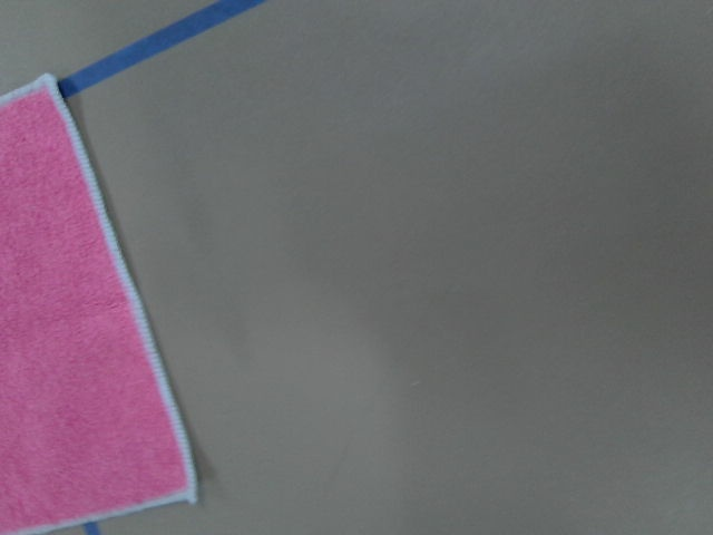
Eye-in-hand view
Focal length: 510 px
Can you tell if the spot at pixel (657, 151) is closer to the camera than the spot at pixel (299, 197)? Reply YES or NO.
YES.
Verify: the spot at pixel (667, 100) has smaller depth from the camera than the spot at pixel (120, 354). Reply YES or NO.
YES.
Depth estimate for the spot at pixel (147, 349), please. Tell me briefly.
Roughly 28 centimetres.
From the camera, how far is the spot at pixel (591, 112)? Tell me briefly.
22 centimetres, roughly.
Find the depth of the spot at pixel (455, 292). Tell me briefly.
I'd estimate 24 centimetres.
